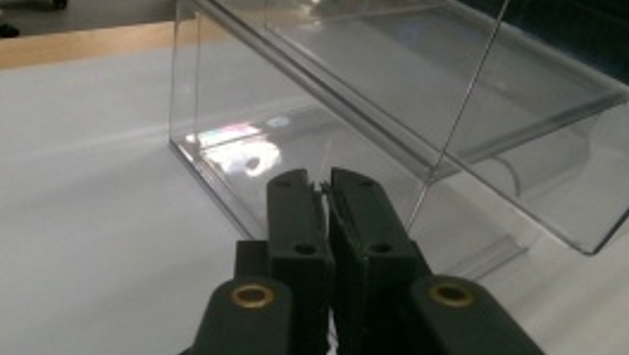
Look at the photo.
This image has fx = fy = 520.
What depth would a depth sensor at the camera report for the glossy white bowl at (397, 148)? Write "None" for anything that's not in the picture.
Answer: None
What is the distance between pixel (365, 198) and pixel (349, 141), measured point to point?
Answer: Approximately 12.3 cm.
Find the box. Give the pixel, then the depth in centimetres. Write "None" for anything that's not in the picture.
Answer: (425, 51), 16.8 cm
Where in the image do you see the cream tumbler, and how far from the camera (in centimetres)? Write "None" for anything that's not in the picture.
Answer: None
